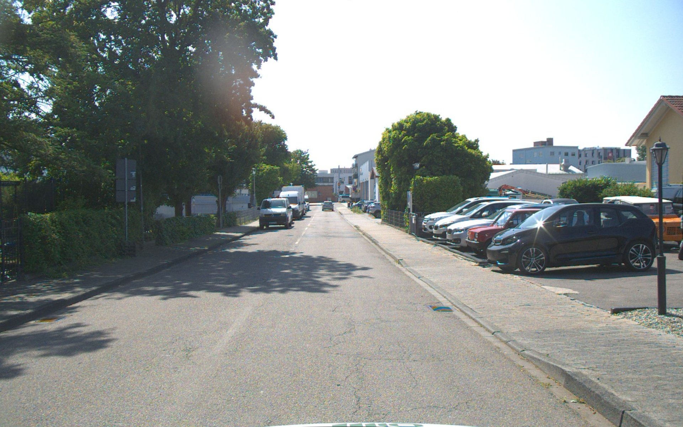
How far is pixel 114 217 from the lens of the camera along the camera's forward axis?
59.3ft

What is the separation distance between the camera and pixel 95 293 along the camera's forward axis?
1100cm

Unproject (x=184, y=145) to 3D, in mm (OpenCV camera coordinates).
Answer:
(-6128, -2335, 21670)

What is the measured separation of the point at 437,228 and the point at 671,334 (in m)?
15.1

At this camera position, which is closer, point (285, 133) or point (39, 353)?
point (39, 353)

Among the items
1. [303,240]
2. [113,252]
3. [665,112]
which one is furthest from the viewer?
[665,112]

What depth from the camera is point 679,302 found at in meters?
9.29

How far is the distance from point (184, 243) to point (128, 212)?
531 cm

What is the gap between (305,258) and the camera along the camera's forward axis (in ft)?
57.0

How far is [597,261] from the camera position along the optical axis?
13473 mm

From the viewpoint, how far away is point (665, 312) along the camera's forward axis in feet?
25.2

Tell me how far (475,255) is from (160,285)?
9.05 meters

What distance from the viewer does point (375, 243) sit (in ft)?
79.5

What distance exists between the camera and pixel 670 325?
726 cm

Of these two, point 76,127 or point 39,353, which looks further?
point 76,127

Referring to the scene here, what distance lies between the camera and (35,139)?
12.0 meters

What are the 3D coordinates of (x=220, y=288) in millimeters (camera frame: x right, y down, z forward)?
(-2491, 1466, 11283)

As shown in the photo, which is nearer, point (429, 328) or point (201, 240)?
point (429, 328)

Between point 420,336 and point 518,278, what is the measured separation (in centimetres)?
583

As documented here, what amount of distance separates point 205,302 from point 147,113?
1138cm

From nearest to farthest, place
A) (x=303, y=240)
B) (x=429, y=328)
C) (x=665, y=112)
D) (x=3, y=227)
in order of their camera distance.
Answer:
(x=429, y=328) < (x=3, y=227) < (x=303, y=240) < (x=665, y=112)

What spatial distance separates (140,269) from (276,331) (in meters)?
8.97

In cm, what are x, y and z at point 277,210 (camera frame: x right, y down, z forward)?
(-453, 4, 3745)
